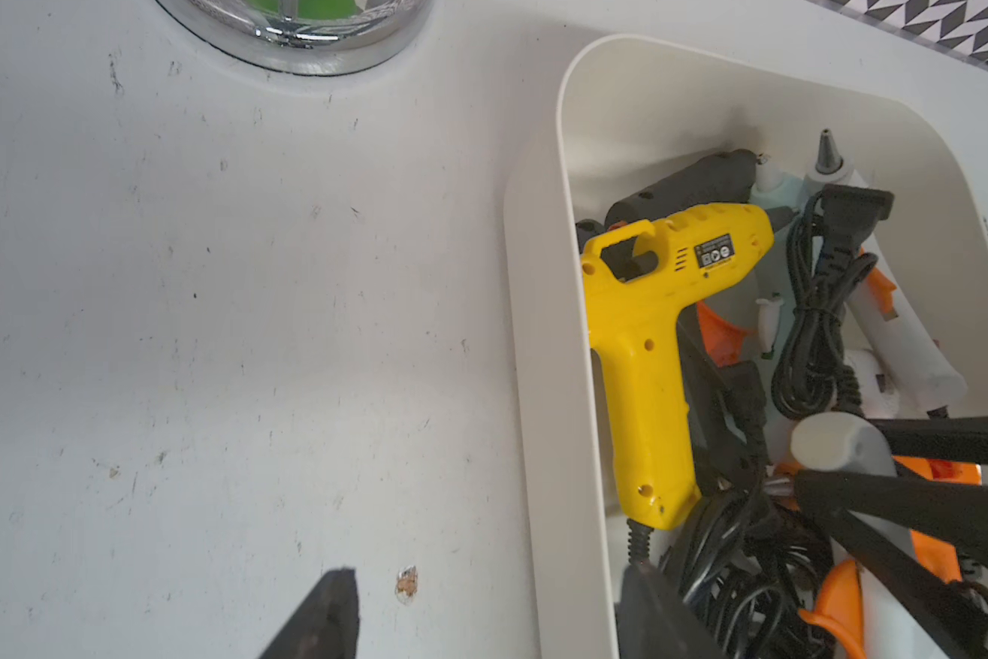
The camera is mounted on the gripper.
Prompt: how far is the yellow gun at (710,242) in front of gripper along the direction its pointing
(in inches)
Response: roughly 5.5 in

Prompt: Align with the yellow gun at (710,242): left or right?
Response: right

